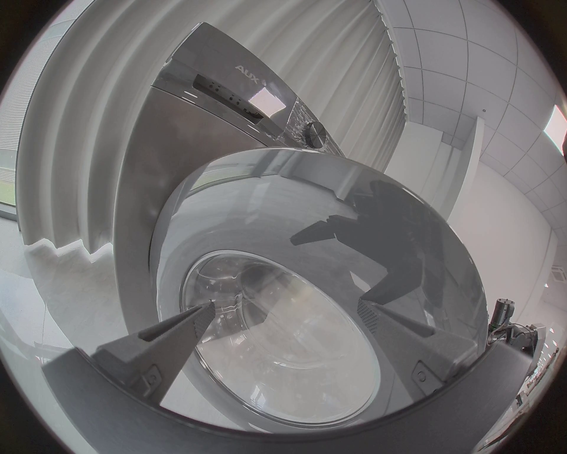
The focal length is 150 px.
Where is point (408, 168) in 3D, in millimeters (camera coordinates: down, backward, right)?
(-930, -1959, 2045)

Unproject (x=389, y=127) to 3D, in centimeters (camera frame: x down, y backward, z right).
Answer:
(-136.2, -162.2, 147.8)

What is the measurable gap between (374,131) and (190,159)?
1.978m

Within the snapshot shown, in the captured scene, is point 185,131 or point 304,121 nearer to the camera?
point 185,131

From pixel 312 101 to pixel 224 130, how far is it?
2.973 feet

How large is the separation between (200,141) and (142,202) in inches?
4.85

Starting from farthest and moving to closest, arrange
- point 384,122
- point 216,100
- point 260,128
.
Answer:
point 384,122, point 260,128, point 216,100

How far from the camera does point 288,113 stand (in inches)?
9.30

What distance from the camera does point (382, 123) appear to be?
1.443 meters

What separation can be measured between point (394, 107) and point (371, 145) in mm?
850

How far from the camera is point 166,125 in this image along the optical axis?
146 millimetres

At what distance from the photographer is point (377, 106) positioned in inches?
48.20

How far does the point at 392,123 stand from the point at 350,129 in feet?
3.958

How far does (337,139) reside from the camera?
1.129 metres

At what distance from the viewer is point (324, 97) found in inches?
32.12

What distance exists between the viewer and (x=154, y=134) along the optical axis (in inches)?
5.60

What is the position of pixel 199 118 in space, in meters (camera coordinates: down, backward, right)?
(-0.147, -0.166, -0.114)

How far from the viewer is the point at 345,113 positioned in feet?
3.331

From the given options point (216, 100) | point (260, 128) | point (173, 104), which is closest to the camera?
point (173, 104)

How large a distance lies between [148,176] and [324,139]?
0.337 metres

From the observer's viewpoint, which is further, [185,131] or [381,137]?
[381,137]

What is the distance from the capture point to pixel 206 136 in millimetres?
187

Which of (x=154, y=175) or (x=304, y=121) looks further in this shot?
(x=304, y=121)
